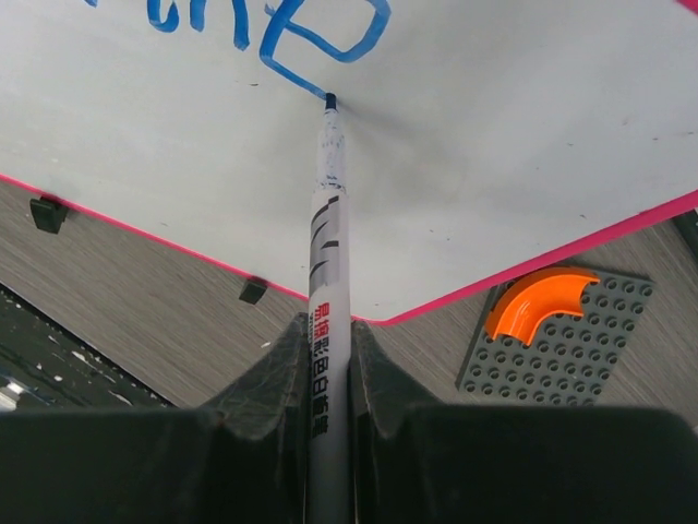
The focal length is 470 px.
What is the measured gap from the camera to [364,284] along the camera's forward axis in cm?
27.5

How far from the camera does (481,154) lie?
14.7cm

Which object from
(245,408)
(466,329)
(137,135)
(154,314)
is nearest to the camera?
(245,408)

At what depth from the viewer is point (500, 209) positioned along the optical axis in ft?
0.560

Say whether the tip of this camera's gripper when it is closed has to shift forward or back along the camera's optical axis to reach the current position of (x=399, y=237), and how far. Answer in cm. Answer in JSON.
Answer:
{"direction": "forward", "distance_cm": 6.2}

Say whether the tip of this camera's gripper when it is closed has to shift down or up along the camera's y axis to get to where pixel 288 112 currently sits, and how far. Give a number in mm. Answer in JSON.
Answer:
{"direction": "up", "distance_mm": 69}

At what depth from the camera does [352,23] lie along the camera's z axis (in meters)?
0.118

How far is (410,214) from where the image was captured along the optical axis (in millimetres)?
192

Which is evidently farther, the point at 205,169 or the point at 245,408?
the point at 205,169

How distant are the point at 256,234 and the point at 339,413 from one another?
6.79 inches

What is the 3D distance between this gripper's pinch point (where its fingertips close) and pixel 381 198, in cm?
6.1

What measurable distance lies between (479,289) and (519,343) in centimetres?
16.6

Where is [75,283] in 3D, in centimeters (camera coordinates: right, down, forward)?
(-20.2, 1.6, 34.4)

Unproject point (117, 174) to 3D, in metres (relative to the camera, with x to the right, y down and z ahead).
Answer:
(-0.119, -0.045, 0.239)

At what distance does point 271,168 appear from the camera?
0.193 metres

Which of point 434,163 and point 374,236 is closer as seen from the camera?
point 434,163

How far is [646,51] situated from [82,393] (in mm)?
423

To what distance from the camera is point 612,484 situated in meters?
0.032

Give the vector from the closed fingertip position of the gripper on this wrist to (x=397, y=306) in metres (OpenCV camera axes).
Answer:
(0.035, 0.007, 0.143)

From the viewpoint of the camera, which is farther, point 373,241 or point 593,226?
point 373,241

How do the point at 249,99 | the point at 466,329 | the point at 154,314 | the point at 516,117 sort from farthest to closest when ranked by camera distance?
the point at 466,329 > the point at 154,314 > the point at 249,99 > the point at 516,117

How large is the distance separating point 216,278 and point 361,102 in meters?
0.242

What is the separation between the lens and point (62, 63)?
0.548 ft

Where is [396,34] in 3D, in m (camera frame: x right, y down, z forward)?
(0.012, -0.056, 0.117)

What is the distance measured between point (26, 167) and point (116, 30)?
163mm

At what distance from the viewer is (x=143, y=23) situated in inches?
5.42

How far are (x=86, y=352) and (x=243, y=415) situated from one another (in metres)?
0.353
